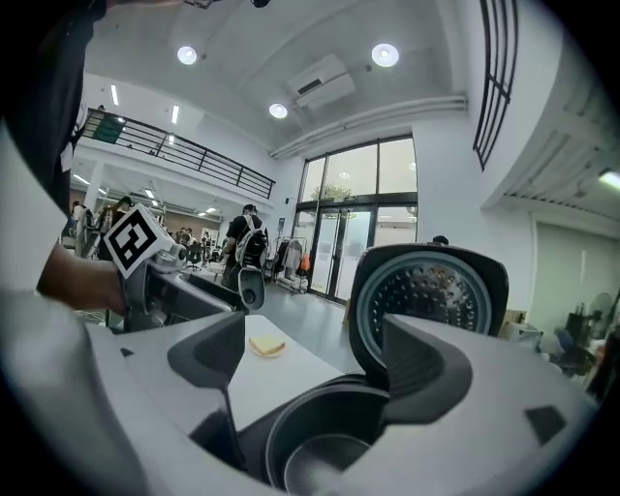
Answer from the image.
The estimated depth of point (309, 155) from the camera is 470 cm.
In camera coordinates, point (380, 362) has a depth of 22 cm.
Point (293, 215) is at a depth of 483 cm.
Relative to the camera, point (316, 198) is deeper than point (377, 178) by 119 cm.
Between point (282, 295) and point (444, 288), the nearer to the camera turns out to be point (444, 288).
